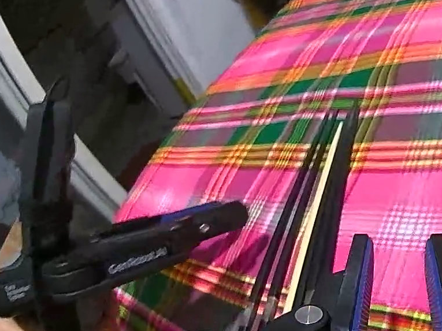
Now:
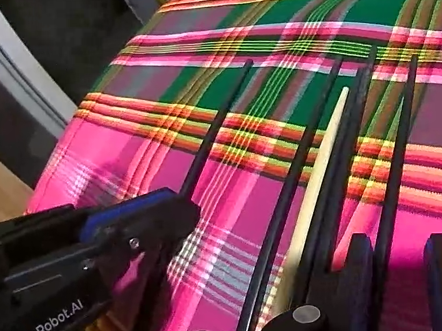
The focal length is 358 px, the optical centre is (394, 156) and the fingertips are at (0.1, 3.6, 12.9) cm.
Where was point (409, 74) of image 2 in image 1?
[374, 111]
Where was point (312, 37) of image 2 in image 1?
[320, 100]
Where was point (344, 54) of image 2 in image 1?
[339, 107]
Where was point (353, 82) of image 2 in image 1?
[344, 121]
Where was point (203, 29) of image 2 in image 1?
[246, 102]
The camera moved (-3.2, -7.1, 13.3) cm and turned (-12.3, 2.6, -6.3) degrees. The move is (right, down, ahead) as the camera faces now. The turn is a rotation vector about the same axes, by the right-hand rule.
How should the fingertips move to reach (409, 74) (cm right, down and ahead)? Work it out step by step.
In image 1: (374, 111)
Lens distortion: small
With the camera's turn undone = (374, 111) rotated by (12.3, -2.6, 6.3) degrees = (366, 26)
Disparity in y = 26 - 74 = -48 px
Pixels from centre = 26 - 156 = -130 px
Depth = (focal length * move down - pixels from centre * move ahead) / disparity = (358 * (-7.1) - (-130) * 13.3) / (-48) = (-2541.8 - (-1729)) / (-48) = -812.8 / (-48) = 16.9 cm
Right of the camera = (x - centre x) * depth / focal length = (409 - 394) * 16.9 / 358 = 0.7 cm
Down from the camera = (y - centre y) * depth / focal length = (74 - 156) * 16.9 / 358 = -3.9 cm
From the fingertips = (right, down, depth) - fingertips = (0.7, -3.9, 16.9) - (0.1, 3.6, 12.9) = (0.6, -7.5, 4.0) cm
If I closed now, would that point be between the fingertips? no
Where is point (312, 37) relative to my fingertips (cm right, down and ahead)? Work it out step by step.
In image 1: (320, 100)
Lens distortion: too large to triangulate
Depth ≈ 20.9 cm
Right of the camera ≈ -5.1 cm
Down from the camera ≈ -7.4 cm
From the fingertips = (right, down, depth) - fingertips = (-5.1, -7.4, 20.9) - (0.1, 3.6, 12.9) = (-5.2, -11.0, 8.0) cm
If I closed now, would that point be between the fingertips? no
